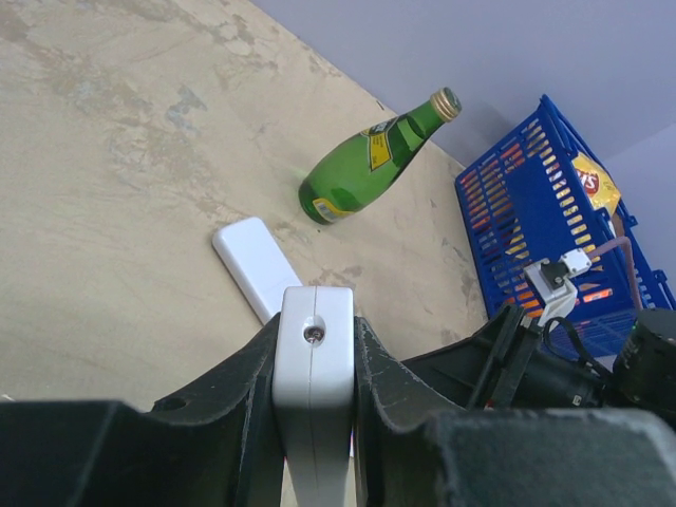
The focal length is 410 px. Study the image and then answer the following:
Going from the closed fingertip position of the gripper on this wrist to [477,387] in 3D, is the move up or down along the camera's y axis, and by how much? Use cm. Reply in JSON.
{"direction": "down", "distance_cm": 7.8}

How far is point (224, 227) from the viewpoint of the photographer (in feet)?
1.132

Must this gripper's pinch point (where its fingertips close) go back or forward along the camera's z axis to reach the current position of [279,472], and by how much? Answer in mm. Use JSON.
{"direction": "back", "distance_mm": 37}

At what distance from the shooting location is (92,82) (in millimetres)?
333

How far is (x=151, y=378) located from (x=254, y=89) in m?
0.348

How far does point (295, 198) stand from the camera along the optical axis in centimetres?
44.9

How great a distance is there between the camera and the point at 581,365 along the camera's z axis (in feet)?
1.083

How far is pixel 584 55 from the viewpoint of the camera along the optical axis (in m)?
0.665

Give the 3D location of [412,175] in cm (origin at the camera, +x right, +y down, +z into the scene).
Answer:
(11.1, -13.3, 67.8)

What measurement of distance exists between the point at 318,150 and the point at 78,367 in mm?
362

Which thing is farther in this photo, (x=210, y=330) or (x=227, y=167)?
(x=227, y=167)

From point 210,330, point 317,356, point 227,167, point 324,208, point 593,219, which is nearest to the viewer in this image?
point 317,356

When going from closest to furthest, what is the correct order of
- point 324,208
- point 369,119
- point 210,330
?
point 210,330
point 324,208
point 369,119

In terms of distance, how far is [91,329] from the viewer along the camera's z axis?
25.7 centimetres

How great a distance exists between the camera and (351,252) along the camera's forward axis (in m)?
0.477

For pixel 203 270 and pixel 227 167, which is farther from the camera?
pixel 227 167

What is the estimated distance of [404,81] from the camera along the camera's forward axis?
2.256 feet

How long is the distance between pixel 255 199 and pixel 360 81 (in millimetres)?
379

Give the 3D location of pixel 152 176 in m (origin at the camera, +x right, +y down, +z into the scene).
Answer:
(-0.157, -0.065, 0.335)

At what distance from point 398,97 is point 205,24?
1.161 feet

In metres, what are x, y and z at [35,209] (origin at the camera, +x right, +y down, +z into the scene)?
(-0.201, -0.031, 0.264)

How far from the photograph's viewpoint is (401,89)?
0.700 metres

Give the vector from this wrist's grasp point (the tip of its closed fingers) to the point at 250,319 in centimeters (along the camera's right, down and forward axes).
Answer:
(-7.0, 2.8, 19.4)

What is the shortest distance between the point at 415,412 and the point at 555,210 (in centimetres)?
61.2

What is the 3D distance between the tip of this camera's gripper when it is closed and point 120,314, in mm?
189

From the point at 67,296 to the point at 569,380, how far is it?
0.361m

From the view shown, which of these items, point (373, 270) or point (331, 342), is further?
point (373, 270)
